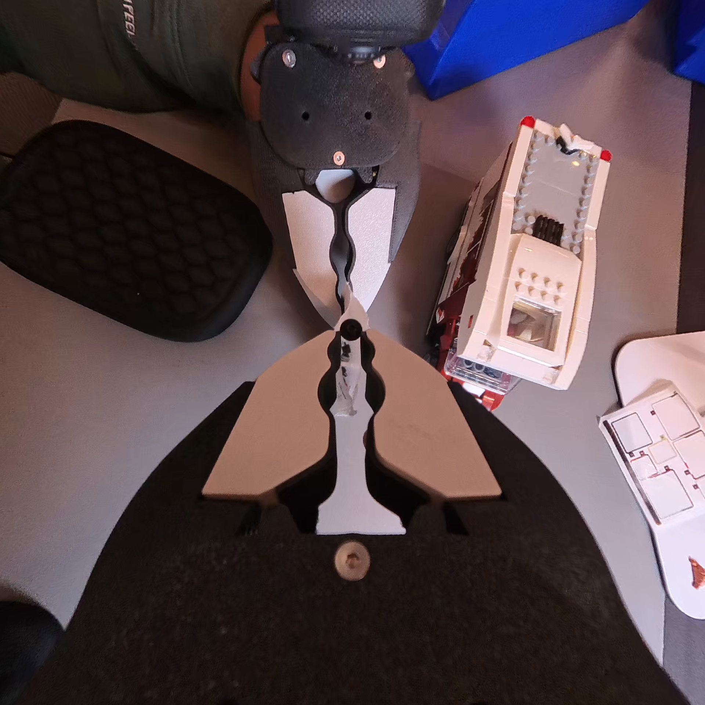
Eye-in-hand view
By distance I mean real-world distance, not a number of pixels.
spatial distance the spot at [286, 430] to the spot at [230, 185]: 222 mm.
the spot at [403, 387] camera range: 93 mm.
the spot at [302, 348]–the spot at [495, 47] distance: 320 mm.
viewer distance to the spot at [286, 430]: 78 mm.
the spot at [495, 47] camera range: 248 mm.
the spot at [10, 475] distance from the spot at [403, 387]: 270 mm.
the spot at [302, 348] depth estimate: 112 mm.
